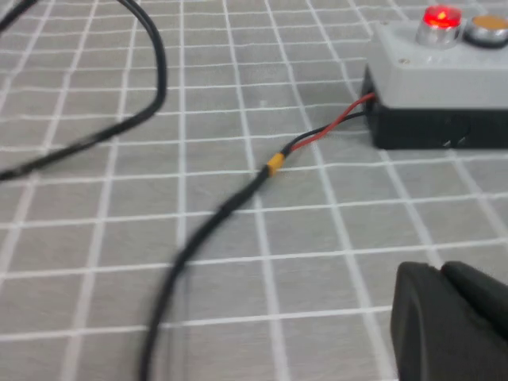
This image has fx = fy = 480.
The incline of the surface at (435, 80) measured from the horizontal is 89 degrees.
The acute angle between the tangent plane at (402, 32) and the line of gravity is 83 degrees.
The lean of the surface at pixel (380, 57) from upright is 4 degrees.
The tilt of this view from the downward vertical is 48 degrees.
